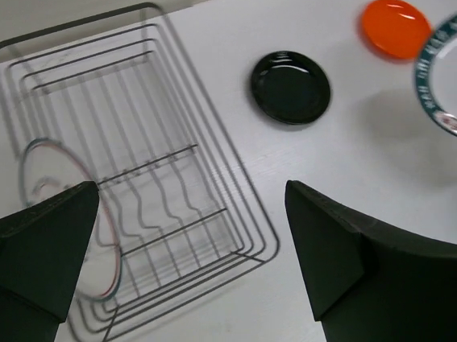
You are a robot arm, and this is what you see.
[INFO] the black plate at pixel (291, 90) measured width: 14.5cm
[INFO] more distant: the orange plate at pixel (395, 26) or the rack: the orange plate
